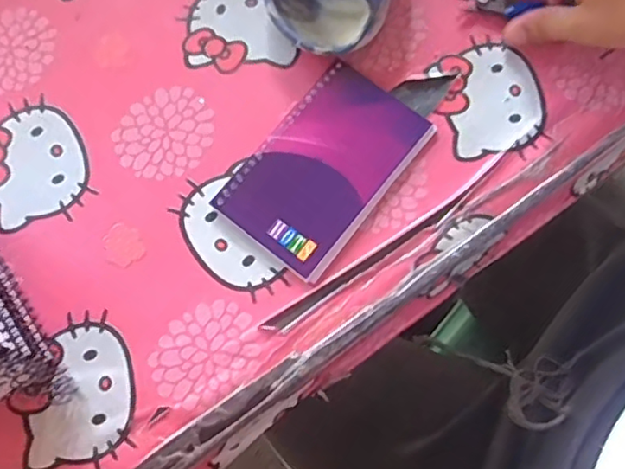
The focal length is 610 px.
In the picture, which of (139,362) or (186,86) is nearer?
(139,362)

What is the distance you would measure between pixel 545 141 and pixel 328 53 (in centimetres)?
15.3

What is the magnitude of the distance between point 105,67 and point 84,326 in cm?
17.7

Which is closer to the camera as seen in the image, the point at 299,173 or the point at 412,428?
the point at 299,173

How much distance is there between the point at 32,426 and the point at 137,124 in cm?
19.8

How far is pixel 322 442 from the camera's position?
0.49 metres

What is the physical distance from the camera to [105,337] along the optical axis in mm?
378

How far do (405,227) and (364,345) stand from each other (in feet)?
0.32

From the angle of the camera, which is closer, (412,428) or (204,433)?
(204,433)

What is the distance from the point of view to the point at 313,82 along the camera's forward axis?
0.41 meters

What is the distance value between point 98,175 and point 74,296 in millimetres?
80

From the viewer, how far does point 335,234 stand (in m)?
0.38

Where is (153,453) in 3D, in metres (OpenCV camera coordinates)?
(-0.091, 0.126, 0.356)

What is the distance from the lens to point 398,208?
384 mm

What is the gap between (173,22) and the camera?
0.43 m

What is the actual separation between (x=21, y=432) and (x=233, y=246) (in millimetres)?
163

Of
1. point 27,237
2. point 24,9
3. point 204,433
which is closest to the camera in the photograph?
point 204,433

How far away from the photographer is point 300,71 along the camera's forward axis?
1.358 feet

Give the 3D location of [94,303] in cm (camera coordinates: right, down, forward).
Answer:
(-13.4, 4.2, 38.5)

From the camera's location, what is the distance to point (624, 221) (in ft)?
4.02

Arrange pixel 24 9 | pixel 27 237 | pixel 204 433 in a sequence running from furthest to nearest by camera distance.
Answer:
pixel 24 9 > pixel 27 237 > pixel 204 433

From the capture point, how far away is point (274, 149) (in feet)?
1.29

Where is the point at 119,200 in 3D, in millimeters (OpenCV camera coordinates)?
(-124, -22, 402)
